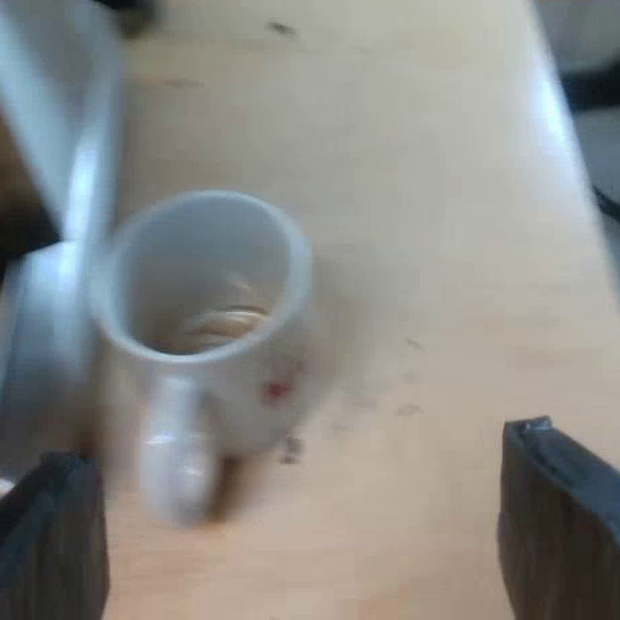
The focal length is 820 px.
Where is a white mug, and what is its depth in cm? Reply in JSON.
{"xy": [202, 291], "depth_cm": 39.7}
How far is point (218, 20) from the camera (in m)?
0.565
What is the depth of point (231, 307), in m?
0.414
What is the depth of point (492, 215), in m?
0.449
